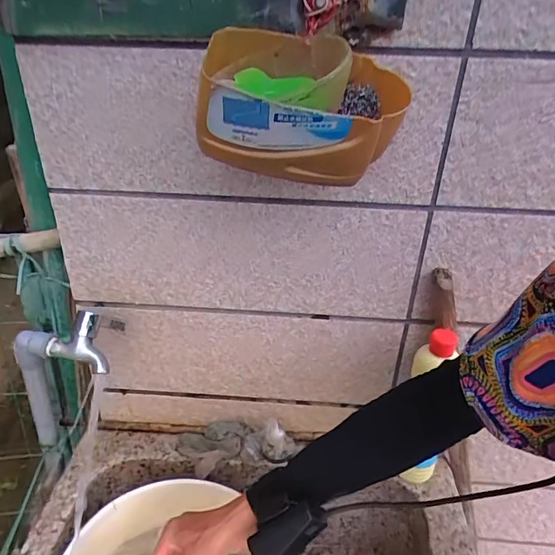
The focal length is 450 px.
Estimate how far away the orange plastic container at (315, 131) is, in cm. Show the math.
Edges: (196, 103), (410, 103)
Actual size ≈ 19.5 cm
Size in pixels = 410 - 196 = 214 px
Depth = focal length × actual size / size in pixels = 450 × 19.5 / 214 = 41.0 cm
